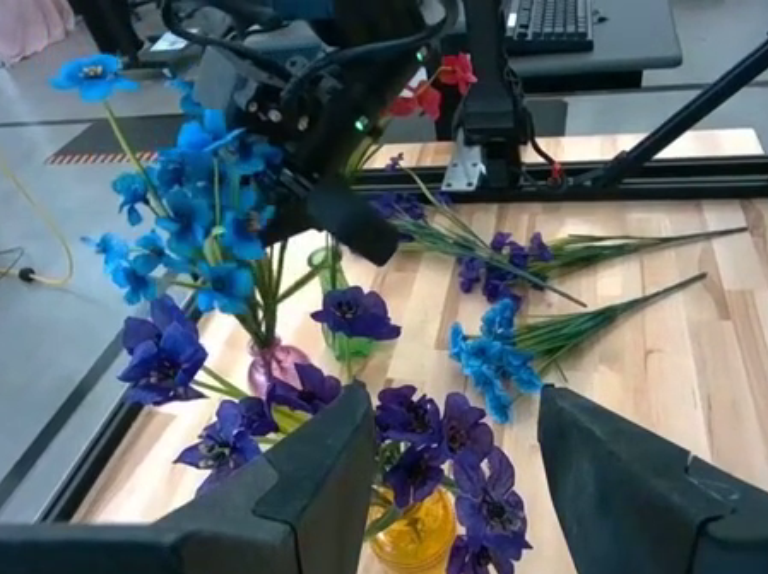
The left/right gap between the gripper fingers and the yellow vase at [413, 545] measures 8 mm to the left.
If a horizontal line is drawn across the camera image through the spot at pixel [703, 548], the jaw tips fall above it.
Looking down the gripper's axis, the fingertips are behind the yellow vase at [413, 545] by 203 mm.
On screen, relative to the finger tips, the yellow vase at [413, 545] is lower.
